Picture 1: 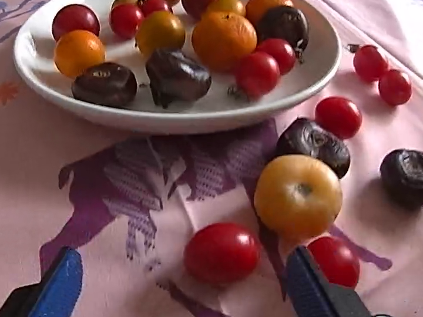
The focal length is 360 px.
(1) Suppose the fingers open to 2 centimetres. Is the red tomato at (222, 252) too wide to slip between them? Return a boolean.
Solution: true
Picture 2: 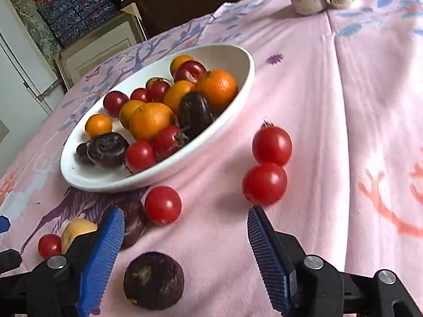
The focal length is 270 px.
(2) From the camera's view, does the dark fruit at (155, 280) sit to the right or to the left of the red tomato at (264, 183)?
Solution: left
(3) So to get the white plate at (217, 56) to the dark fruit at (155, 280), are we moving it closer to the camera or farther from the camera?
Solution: closer
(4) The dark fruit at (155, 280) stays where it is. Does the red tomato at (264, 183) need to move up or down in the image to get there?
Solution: down
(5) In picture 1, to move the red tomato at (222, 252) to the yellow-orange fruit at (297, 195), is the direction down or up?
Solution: up
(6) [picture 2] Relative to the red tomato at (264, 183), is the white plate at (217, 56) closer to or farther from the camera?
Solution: farther
